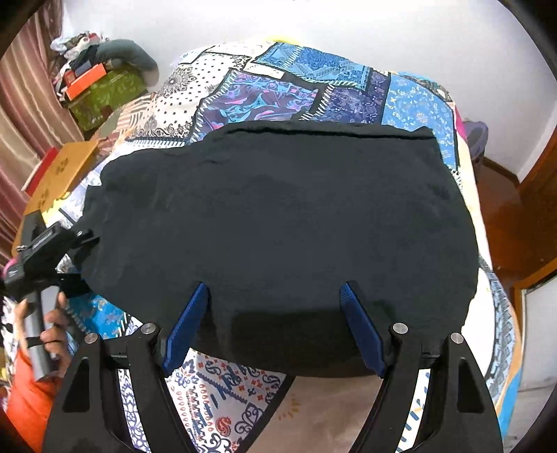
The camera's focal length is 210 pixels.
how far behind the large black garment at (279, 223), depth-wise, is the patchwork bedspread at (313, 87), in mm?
210 mm
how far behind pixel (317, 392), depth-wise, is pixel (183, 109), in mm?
212 mm
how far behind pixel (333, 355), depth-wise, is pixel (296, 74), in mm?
267 mm
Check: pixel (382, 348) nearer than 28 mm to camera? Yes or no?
No
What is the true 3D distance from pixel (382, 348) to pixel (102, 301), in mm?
321 mm
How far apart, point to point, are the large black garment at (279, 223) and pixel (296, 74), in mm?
401 mm
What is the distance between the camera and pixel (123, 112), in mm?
675 mm
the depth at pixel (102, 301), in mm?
218 mm
